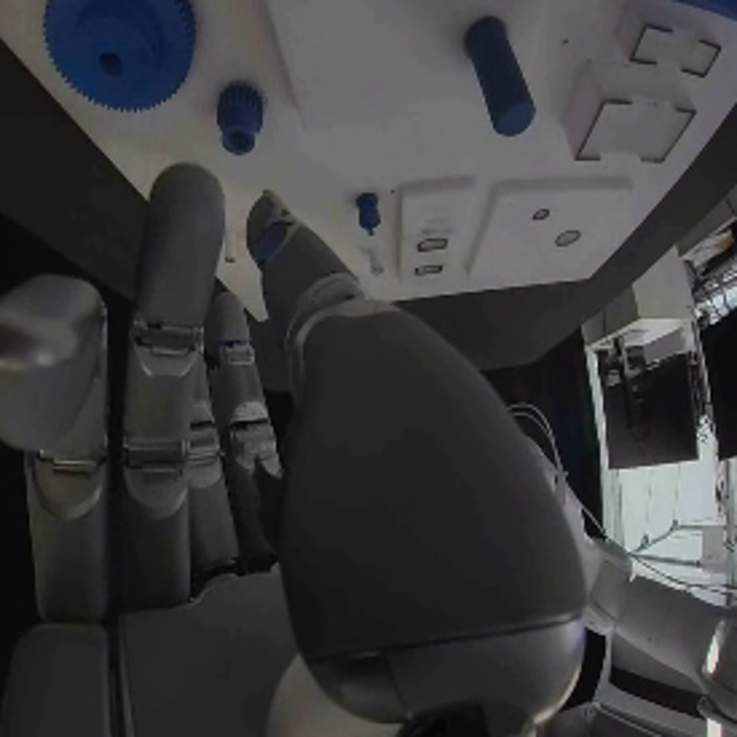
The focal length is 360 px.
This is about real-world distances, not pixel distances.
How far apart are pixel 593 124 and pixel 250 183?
19.1 centimetres

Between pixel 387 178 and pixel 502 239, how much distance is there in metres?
0.116

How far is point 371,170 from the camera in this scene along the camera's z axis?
202 millimetres

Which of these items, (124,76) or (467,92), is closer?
(124,76)

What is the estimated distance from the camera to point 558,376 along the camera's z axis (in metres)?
1.365

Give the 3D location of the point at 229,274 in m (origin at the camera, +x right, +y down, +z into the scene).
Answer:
(-0.117, -0.064, 0.285)

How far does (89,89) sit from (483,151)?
0.204m

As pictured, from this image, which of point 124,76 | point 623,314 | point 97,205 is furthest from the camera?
point 623,314

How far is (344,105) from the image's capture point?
0.144m

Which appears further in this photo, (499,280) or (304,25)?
(499,280)

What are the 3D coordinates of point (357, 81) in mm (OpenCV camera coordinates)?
(-1, -96, 133)

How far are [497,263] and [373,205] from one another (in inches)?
5.79

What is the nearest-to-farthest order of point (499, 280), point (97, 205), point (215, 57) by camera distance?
point (215, 57), point (97, 205), point (499, 280)

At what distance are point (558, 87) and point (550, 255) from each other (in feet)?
0.557

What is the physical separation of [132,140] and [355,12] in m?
0.126

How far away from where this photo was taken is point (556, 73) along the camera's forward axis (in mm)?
145

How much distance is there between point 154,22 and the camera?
0.087m

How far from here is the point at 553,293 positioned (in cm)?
40.7

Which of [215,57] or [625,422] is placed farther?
[625,422]

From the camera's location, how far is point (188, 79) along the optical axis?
126 mm

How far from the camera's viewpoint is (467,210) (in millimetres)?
236

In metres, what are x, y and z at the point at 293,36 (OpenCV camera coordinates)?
(-0.024, -0.100, 0.111)

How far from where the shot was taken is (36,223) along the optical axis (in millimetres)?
176
